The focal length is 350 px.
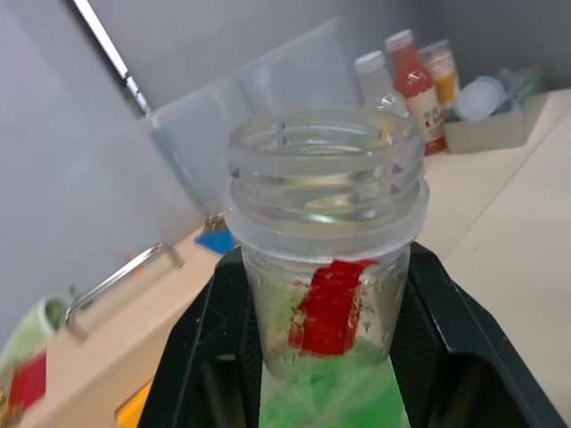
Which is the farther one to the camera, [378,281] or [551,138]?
[551,138]

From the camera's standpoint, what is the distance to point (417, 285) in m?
0.066

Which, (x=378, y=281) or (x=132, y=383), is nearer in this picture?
(x=378, y=281)

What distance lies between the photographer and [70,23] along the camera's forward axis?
1.852 ft

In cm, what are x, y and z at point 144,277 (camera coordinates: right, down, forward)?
(-12.8, 5.8, 31.6)

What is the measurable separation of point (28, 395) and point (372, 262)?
0.299m

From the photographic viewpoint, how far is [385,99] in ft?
1.590

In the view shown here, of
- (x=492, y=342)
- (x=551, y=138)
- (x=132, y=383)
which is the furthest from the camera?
(x=551, y=138)

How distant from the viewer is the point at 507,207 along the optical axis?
389mm

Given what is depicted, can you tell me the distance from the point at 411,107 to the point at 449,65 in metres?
0.119

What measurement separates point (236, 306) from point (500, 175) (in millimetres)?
482

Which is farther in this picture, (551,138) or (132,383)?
(551,138)

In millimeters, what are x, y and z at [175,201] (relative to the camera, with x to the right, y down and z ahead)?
(-126, -13, 401)

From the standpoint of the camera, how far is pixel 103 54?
601mm

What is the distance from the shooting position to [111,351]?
25.3 centimetres

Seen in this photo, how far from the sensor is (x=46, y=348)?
29.9 centimetres

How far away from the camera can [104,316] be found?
0.966 feet

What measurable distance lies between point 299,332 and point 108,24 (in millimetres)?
740

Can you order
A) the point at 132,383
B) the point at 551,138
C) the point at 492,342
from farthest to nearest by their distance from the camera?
1. the point at 551,138
2. the point at 132,383
3. the point at 492,342

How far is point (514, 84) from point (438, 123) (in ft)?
0.501

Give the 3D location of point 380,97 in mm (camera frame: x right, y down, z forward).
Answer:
(132, -160, 484)

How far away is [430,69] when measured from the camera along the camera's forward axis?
57.8 cm
